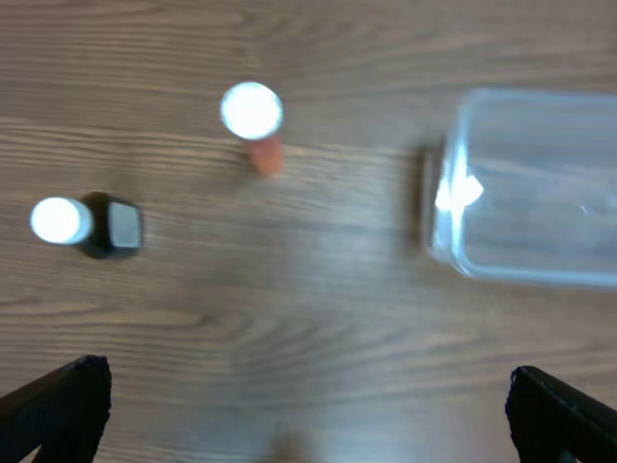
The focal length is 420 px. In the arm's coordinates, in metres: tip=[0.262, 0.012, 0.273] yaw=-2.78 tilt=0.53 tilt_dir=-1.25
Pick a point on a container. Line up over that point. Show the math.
Container: at (572, 174)
Spot straight below the gripper: (298, 292)
Gap right in the image ~ 0.253 m
Gap up in the image ~ 0.112 m
Image right, in the arm's axes = (cos(yaw), sin(yaw)) = (cos(-2.78), sin(-2.78)) = (-0.935, -0.354)
Image up, in the arm's axes = (-sin(yaw), cos(yaw)) = (0.354, -0.935)
Move = gap right * image right + gap up * image up = 0.253 * (-0.935, -0.354) + 0.112 * (0.354, -0.935) = (-0.197, -0.194) m
New position = tip + move = (0.262, 0.012) + (-0.197, -0.194) = (0.065, -0.182) m
Length of the move = sqrt((-0.197)**2 + (-0.194)**2) = 0.276 m
Already lined up (within 0.02 m)? 0.276 >= 0.02, so no
